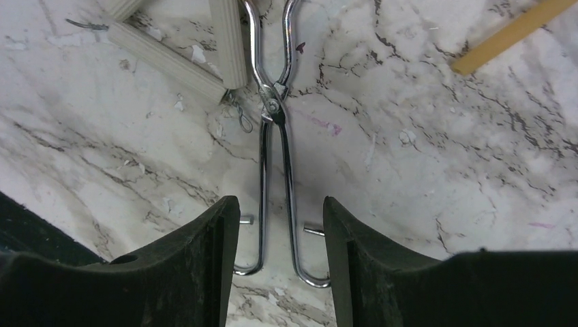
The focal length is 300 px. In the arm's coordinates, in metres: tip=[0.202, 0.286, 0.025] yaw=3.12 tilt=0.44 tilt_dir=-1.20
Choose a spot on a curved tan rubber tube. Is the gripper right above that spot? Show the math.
Curved tan rubber tube: pixel (147, 49)
Spot straight below the gripper: (284, 191)
Offset right in the picture ≈ -0.057 m
Offset up in the picture ≈ 0.072 m
Picture right, in the arm's axes = (cos(yaw), sin(yaw)) = (cos(3.12), sin(3.12)) = (-1.000, 0.022)
Picture up, in the arm's axes = (-sin(yaw), cos(yaw)) = (-0.022, -1.000)
Move = offset right × picture right + offset up × picture up = -0.057 × (-1.000, 0.022) + 0.072 × (-0.022, -1.000) = (0.055, -0.073) m
New position = tip + move = (0.202, 0.286) + (0.055, -0.073) = (0.257, 0.213) m
Length of the move = √(0.055² + (-0.073)²) = 0.091 m
Lined up (within 0.02 m)? 0.091 ≥ 0.02, so no
